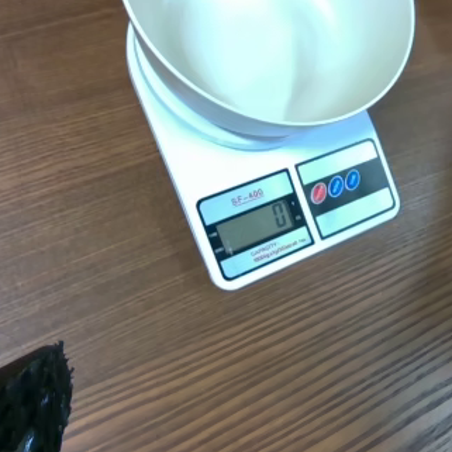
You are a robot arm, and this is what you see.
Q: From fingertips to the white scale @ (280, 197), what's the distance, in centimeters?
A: ~21.8 centimeters
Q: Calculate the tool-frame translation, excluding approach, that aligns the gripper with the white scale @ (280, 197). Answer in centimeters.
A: 0.8 centimeters left / 5.5 centimeters down
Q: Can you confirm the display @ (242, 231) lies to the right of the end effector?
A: No
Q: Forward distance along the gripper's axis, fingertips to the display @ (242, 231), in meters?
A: ~0.191 meters
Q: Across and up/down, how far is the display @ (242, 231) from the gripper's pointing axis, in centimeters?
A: 3.2 centimeters left / 7.0 centimeters down
